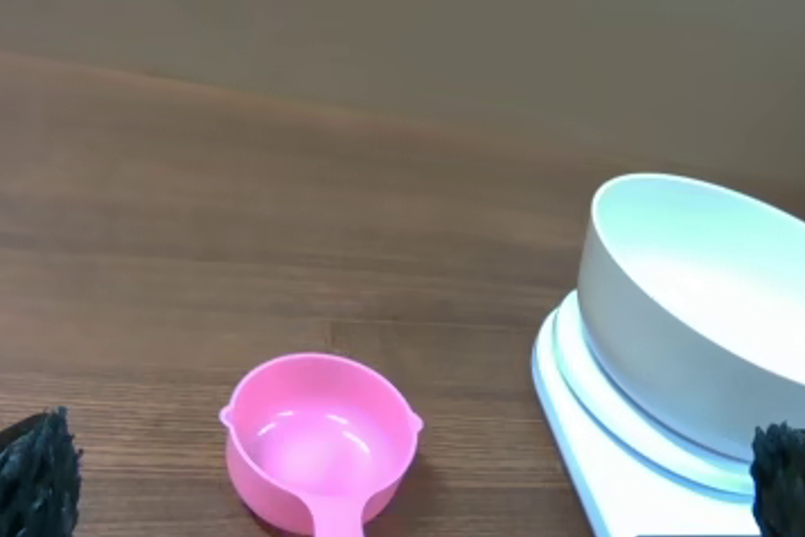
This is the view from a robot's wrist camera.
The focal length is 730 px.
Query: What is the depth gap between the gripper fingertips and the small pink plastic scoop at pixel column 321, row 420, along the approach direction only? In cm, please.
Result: roughly 16.8 cm
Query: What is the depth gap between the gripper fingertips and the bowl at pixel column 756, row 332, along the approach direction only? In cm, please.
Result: roughly 26.2 cm
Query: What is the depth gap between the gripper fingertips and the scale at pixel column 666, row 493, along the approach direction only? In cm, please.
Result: roughly 15.5 cm
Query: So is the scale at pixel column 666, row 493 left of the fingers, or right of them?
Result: right
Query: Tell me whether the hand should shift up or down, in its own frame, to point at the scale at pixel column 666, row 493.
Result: down
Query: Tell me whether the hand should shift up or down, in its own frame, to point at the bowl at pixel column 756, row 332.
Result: down
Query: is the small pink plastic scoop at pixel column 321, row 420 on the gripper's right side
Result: no
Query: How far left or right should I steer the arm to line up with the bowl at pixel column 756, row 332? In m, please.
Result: right 0.180 m
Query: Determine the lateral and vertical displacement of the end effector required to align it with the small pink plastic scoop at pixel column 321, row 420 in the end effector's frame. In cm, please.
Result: left 4.8 cm, down 15.0 cm
